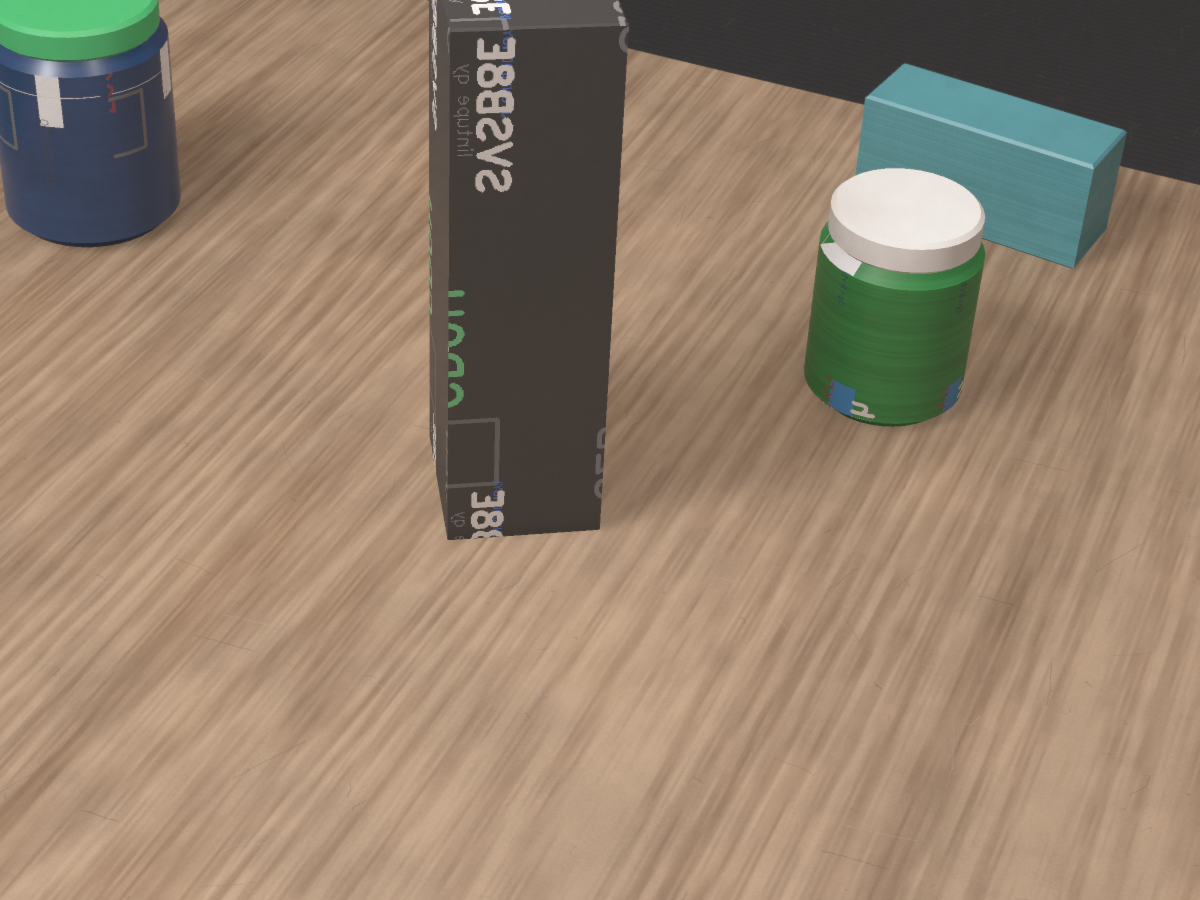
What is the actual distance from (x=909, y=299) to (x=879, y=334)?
21 millimetres

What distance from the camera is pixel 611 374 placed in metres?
0.991

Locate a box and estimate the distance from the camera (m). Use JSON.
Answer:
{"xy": [522, 258], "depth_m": 0.818}

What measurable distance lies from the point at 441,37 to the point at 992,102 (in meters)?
0.391

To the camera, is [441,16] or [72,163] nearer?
[441,16]

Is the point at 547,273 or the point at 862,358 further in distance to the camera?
the point at 862,358

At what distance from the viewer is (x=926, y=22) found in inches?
108.18

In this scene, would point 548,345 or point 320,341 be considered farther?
point 320,341

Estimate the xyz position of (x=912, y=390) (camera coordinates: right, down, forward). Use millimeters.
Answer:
(133, -25, 951)

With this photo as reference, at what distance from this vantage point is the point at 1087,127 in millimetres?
1074

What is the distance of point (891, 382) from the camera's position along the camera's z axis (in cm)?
94.8

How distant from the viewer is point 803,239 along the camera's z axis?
1.090 metres

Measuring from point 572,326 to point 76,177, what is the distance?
30.6 centimetres

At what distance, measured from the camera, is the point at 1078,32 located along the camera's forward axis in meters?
2.744

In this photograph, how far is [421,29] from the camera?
1.250 meters

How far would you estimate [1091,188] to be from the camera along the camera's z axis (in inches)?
41.45

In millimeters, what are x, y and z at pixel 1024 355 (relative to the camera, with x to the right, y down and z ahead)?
(193, -43, 1018)

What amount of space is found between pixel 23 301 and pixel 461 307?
28.4 centimetres
